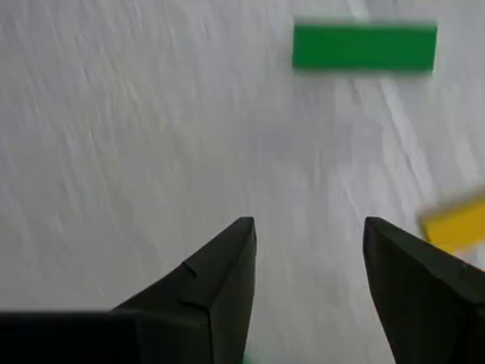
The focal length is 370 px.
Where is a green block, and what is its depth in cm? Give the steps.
Location: (360, 47)
Endpoints: (294, 47), (434, 48)
Span in the image = √((434 - 294)² + (48 - 47)²) = 140 px
Actual span ≈ 8.9 cm
Distance = focal length × actual span / span in the image = 370 × 8.9 / 140 = 23.5 cm
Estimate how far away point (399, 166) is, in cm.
26.4
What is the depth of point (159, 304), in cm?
5.9
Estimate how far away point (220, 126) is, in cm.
27.4
